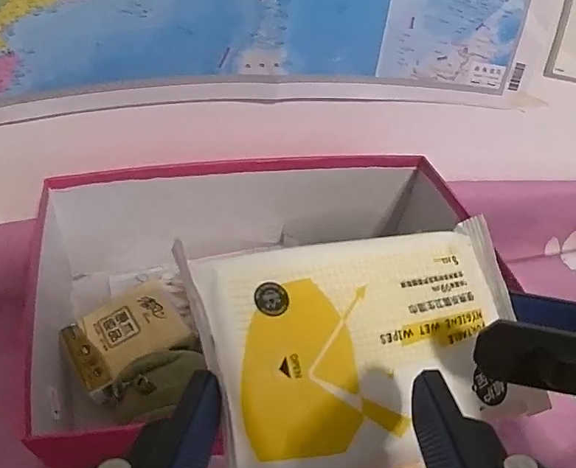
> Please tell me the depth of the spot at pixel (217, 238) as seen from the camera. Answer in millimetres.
339 mm.
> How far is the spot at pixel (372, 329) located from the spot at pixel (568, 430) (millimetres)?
255 mm.
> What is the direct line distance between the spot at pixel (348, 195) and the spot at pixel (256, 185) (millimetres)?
76 mm.
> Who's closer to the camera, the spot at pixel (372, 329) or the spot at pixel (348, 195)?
The spot at pixel (372, 329).
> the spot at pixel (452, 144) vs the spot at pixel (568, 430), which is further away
The spot at pixel (452, 144).
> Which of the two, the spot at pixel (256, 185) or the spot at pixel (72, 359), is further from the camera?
The spot at pixel (256, 185).
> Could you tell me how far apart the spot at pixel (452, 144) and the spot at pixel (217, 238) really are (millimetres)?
224 mm.
